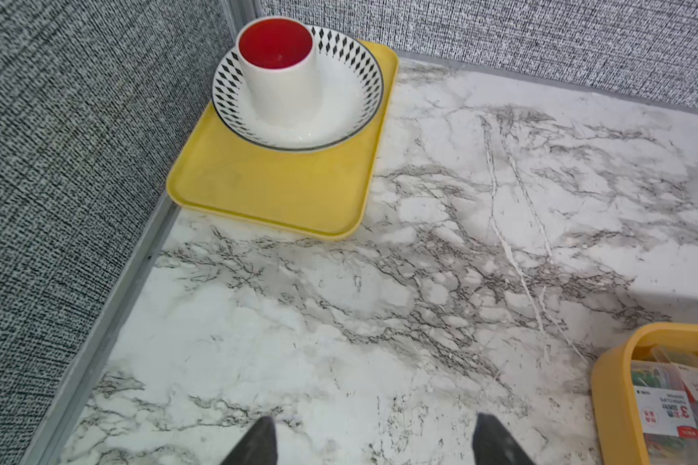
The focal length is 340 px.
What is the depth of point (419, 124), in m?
0.439
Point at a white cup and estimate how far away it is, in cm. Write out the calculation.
Position in the image: (278, 63)
Edges: (245, 79), (316, 63)
Size in the image = sqrt((316 - 245)^2 + (79 - 63)^2) = 73 px
True size ≈ 7.6 cm
Distance = focal length * true size / size in the image = 340 * 7.6 / 73 = 35.4 cm
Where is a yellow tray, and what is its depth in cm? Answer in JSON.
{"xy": [301, 192], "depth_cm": 38.0}
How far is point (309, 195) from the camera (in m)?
0.380
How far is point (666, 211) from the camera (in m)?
0.406
